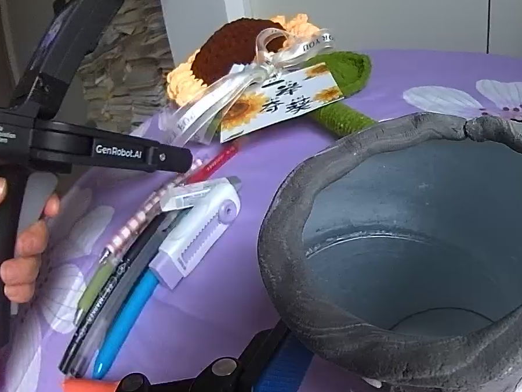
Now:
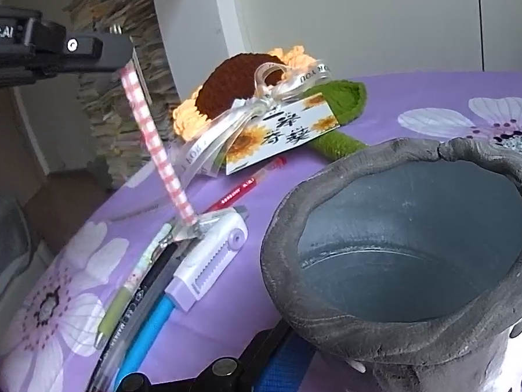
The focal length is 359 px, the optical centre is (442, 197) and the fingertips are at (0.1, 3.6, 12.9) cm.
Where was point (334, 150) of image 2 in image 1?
[337, 123]
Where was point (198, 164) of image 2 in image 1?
[191, 130]
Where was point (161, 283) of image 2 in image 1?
[145, 257]
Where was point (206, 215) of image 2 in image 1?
[196, 185]
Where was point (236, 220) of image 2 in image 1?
[229, 191]
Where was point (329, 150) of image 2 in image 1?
[332, 123]
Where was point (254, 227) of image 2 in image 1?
[248, 200]
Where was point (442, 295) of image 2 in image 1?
[457, 288]
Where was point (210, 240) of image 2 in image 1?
[199, 212]
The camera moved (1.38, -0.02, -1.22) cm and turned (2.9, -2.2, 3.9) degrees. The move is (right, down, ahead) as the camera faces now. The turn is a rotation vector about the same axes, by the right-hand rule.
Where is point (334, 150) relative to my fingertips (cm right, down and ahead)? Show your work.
In image 1: (337, 123)
Lens distortion: too large to triangulate
Depth ≈ 28.0 cm
Right of the camera ≈ -8.7 cm
Down from the camera ≈ -3.8 cm
Offset = (right, down, depth) - fingertips = (-8.7, -3.8, 28.0) - (0.1, 3.6, 12.9) = (-8.8, -7.4, 15.1) cm
If I closed now, would that point be between the fingertips? no
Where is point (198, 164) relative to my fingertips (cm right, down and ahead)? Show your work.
In image 1: (191, 130)
Lens distortion: too large to triangulate
Depth ≈ 26.5 cm
Right of the camera ≈ -21.8 cm
Down from the camera ≈ -3.0 cm
Offset = (right, down, depth) - fingertips = (-21.8, -3.0, 26.5) - (0.1, 3.6, 12.9) = (-21.9, -6.6, 13.6) cm
If I closed now, would that point be between the fingertips? no
